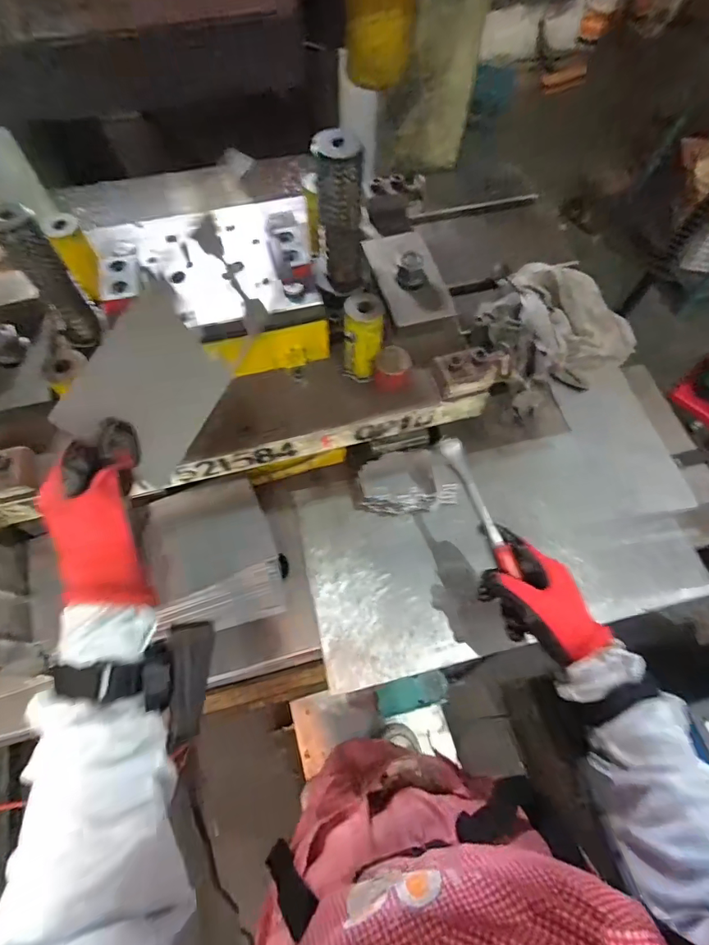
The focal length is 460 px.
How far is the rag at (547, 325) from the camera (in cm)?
71.8
